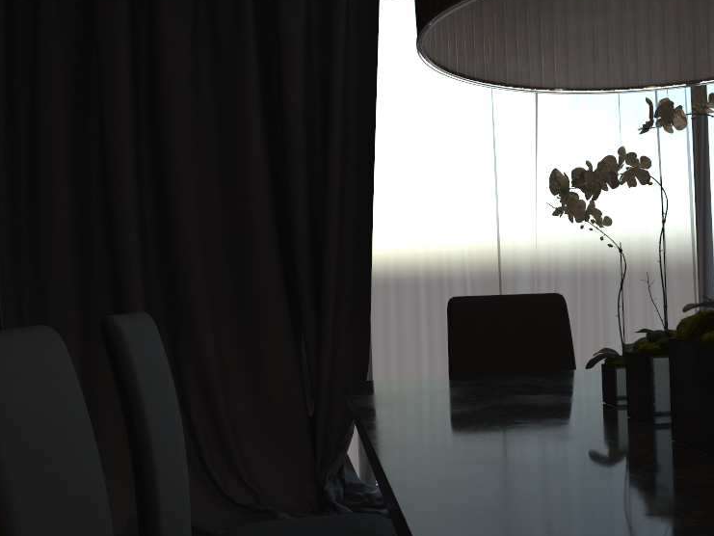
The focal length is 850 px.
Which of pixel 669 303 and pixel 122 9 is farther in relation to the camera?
pixel 669 303

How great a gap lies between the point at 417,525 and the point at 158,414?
2.92 ft

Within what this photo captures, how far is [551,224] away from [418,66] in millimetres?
1031

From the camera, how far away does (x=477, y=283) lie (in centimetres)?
418

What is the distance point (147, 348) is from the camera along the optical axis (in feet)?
5.54

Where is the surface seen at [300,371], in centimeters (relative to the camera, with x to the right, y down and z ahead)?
(-25, 47, 391)

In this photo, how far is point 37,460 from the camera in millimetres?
938

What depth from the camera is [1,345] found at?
958 millimetres

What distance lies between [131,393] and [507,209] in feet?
9.65

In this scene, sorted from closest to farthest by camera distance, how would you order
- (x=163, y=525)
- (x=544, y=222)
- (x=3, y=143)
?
(x=163, y=525)
(x=3, y=143)
(x=544, y=222)

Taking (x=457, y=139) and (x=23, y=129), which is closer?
(x=23, y=129)

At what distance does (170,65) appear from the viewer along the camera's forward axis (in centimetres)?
374

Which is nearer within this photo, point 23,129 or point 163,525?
point 163,525

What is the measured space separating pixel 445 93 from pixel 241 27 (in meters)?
1.03

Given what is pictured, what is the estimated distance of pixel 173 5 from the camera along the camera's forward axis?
3762 mm

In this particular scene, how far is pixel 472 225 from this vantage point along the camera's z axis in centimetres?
417

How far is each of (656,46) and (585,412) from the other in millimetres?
678

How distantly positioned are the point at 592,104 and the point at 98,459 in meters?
3.64

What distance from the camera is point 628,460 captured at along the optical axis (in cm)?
108

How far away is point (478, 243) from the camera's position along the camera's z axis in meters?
4.16

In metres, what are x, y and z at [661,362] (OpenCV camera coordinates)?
(0.49, 0.15, 1.32)

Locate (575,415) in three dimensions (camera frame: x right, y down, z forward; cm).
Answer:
(39, 26, 147)

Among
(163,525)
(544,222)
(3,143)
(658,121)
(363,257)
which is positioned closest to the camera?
(658,121)
